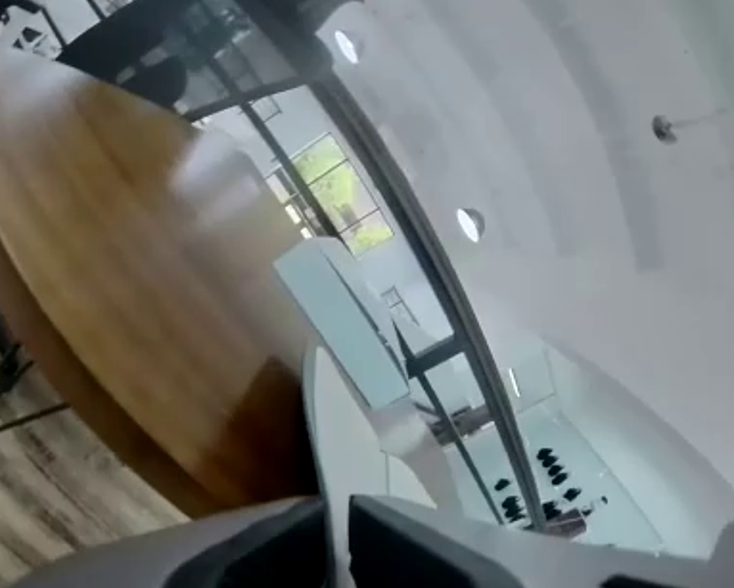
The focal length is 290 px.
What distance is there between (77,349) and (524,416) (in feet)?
16.632

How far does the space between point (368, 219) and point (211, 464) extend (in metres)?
6.902

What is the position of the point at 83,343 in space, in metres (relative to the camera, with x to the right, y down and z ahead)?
(-0.103, 0.013, 0.076)

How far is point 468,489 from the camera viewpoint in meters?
3.461

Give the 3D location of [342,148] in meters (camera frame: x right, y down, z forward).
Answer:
(-0.511, -3.365, 6.537)

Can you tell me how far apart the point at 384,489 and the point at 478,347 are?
73.5 centimetres

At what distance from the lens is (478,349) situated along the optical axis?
87.9cm

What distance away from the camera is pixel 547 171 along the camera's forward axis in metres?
3.610

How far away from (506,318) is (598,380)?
1.708 metres

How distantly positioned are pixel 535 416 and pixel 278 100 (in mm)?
8064

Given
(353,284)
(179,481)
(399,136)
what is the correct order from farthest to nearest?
(399,136)
(353,284)
(179,481)

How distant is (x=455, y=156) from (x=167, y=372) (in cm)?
587.5

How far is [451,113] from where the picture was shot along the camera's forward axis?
4554 mm

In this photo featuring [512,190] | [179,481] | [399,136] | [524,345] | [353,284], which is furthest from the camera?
[399,136]

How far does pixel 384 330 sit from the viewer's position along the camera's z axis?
1.223ft

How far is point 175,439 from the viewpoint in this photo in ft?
0.292

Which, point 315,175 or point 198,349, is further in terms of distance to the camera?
point 315,175

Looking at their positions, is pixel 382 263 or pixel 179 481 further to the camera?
pixel 382 263

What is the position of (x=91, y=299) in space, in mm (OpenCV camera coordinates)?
(-112, -4, 90)

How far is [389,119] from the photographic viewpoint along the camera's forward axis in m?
5.967

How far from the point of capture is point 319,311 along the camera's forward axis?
345 mm

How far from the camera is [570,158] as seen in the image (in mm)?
3171
